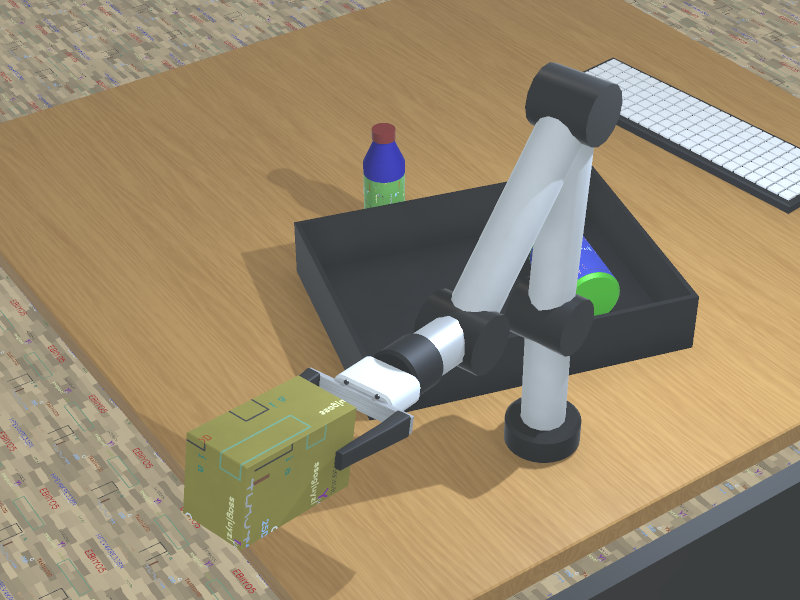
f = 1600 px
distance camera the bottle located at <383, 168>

1.99 m

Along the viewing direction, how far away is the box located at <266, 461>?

1.26 m

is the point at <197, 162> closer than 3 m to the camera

Yes

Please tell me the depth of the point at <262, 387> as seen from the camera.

1.83 m

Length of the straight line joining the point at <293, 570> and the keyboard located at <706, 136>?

0.97 m

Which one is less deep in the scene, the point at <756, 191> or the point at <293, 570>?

The point at <293, 570>

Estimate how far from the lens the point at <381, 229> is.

2.01 m

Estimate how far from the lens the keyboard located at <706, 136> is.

2.23 m

